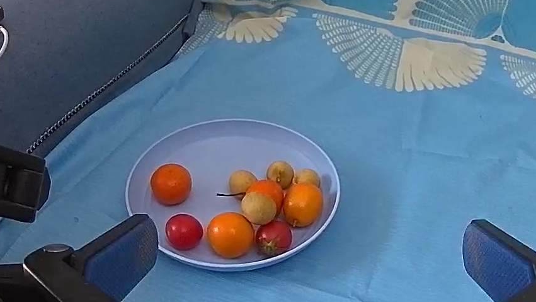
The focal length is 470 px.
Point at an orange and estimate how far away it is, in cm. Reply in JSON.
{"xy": [230, 232], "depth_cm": 35.8}
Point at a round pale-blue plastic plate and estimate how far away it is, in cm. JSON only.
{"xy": [209, 149], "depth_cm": 47.1}
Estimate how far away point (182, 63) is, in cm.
59.5
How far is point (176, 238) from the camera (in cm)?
36.3
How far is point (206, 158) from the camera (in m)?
0.462
